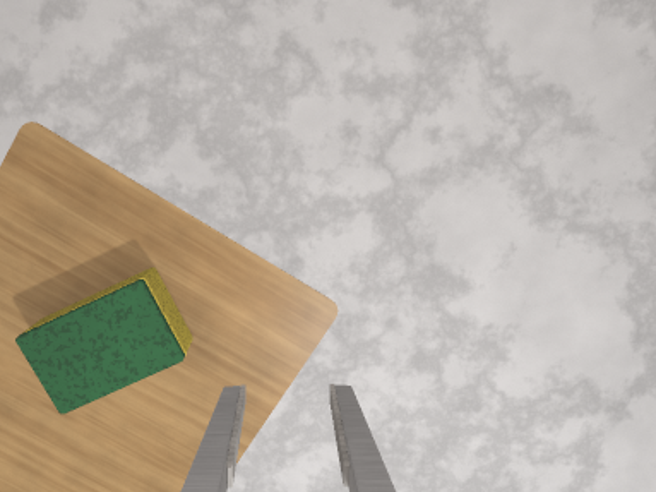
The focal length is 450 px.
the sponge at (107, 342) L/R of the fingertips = left
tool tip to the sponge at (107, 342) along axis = 165 millimetres
